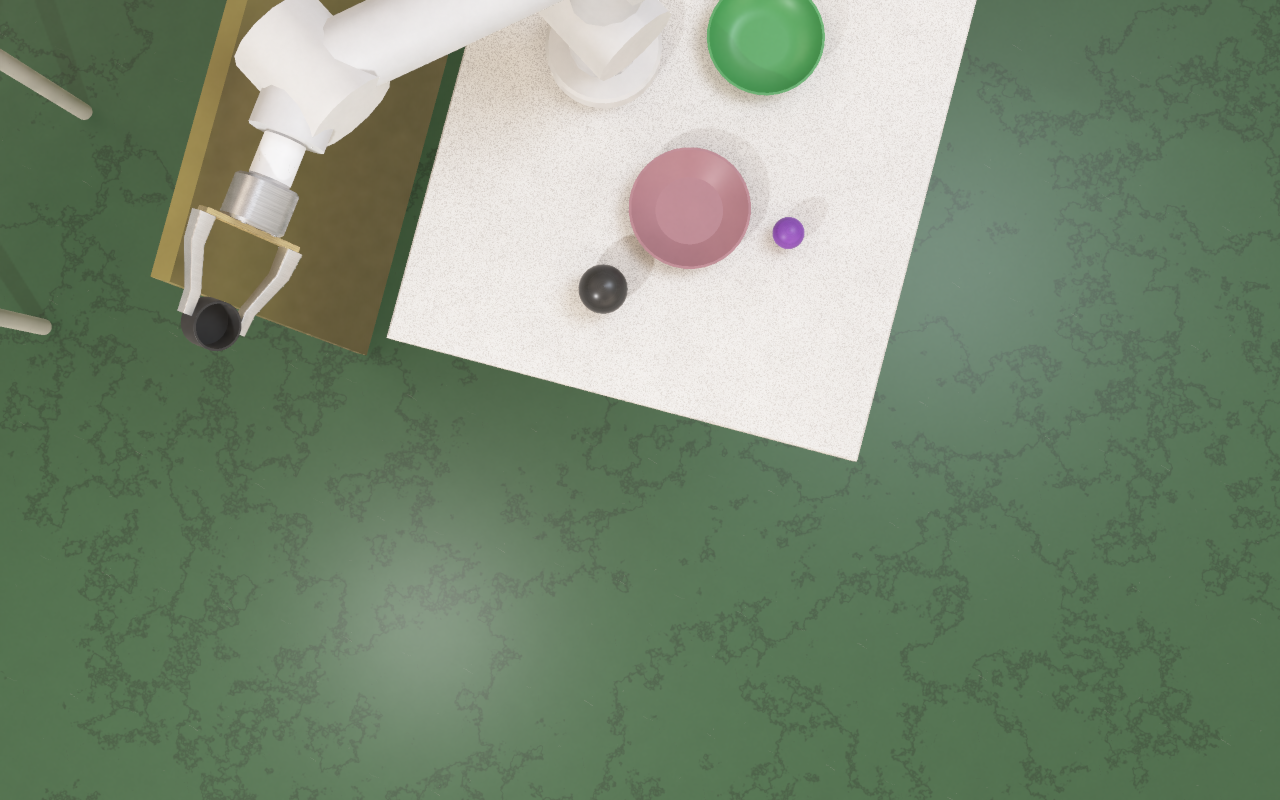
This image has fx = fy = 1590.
Can you tell if the plate near <689, 208> is closer to the camera than the cap near <212, 324>? Return a boolean.
False
Which is nearer in depth, the spot at <387, 769> or the ball near <788, 233>?
The ball near <788, 233>.
i need the depth for the spot at <732, 202>
About 1.84 m.
Can you tell how far the spot at <257, 301> is from the camera?
About 1.56 m.
how far apart the cap near <212, 324> and the ball near <788, 233>
About 0.65 m.
What's the distance from my viewpoint to the spot at <602, 65>?
About 1.64 m.
How far is the spot at <732, 53> from where the picture was taken?
About 1.85 m.
Checking: how far is the spot at <874, 267> from my camera right now?
About 1.84 m.
